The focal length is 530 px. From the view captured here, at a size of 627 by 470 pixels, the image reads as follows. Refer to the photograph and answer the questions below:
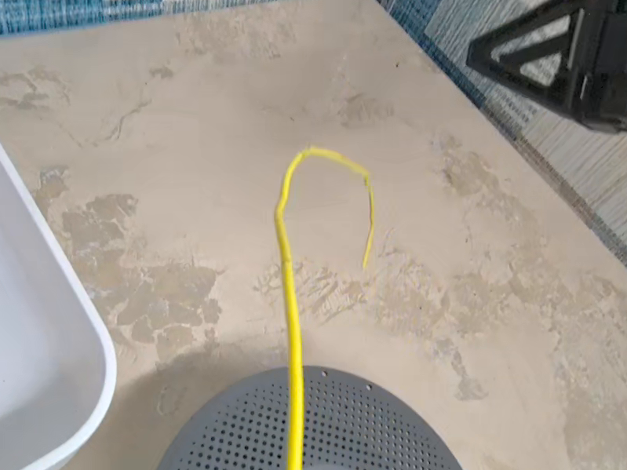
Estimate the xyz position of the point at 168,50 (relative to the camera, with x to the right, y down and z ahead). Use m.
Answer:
(-0.145, -0.166, 0.539)

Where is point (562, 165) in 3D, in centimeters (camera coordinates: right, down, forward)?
(32.0, -8.0, 71.2)

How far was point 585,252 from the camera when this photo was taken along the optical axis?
2.025ft

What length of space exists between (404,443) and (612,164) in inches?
20.27

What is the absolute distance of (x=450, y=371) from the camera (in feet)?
1.443

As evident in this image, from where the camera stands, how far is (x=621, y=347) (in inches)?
21.44

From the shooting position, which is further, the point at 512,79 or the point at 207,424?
the point at 512,79

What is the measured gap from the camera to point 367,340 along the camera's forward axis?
0.425 m

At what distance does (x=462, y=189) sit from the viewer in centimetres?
59.6

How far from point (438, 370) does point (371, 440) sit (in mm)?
155

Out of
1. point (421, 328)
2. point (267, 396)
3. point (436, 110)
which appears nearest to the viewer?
point (267, 396)

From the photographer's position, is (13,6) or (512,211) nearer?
(13,6)

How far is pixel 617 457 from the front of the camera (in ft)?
1.492

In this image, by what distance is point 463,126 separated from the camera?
0.673 metres

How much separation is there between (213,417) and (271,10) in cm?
51.0

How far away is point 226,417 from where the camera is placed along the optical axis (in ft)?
0.891

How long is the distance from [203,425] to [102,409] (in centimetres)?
5.1
